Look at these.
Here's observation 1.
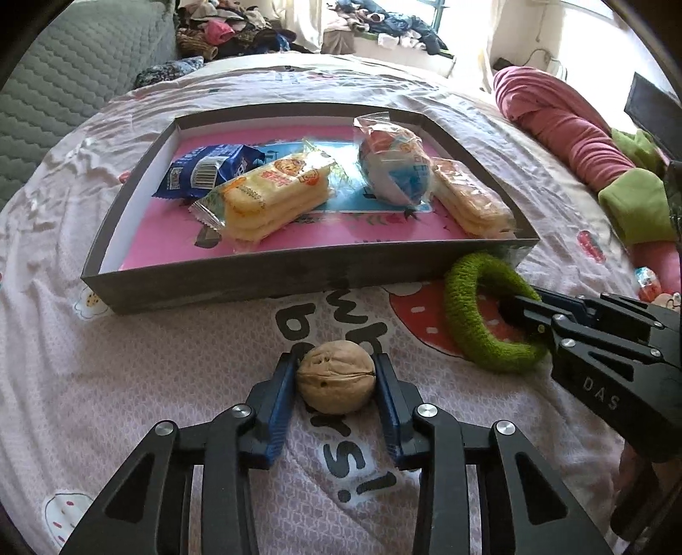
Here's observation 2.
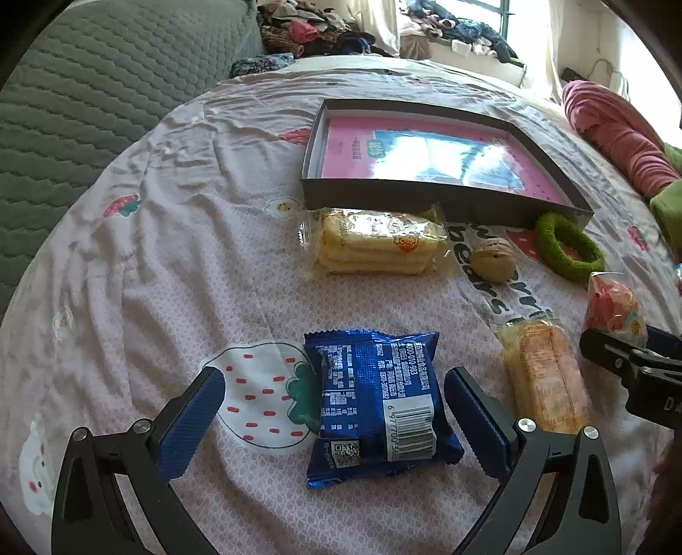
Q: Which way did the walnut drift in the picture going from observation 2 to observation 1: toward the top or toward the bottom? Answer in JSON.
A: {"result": "toward the bottom"}
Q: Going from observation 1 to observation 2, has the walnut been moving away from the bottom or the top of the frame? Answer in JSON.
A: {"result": "the bottom"}
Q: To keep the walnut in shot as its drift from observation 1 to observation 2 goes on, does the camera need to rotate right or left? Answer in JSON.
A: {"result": "right"}
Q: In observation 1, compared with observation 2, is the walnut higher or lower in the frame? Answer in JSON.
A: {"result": "lower"}
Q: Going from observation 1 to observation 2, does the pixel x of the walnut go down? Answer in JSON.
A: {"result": "no"}
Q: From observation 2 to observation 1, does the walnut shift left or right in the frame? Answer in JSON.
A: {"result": "left"}
